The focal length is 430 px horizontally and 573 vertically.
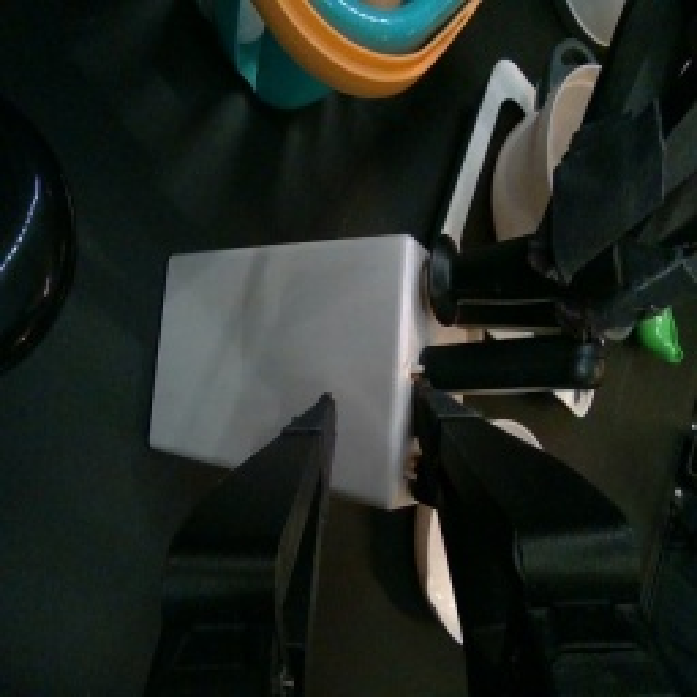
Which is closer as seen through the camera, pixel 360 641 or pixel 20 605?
pixel 20 605

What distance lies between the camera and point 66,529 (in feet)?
0.666

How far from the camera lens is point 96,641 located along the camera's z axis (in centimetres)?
20.9

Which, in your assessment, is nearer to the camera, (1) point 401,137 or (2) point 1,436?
(2) point 1,436

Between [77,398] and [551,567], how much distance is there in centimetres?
21.3

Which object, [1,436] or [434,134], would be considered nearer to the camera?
[1,436]

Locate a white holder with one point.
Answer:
(287, 341)

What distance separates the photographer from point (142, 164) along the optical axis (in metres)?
0.216

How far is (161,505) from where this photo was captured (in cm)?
22.2

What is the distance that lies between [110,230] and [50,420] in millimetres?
74

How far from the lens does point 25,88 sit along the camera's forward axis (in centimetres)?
19.5

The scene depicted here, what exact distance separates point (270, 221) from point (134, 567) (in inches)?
6.14

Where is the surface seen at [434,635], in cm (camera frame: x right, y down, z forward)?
(6.1, 15.2, 30.3)

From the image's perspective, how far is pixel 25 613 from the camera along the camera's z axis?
0.197m

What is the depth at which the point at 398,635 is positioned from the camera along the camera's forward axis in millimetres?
289

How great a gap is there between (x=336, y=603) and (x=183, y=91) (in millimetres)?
239

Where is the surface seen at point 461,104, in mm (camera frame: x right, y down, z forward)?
(81, -134, 308)

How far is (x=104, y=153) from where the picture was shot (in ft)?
0.685
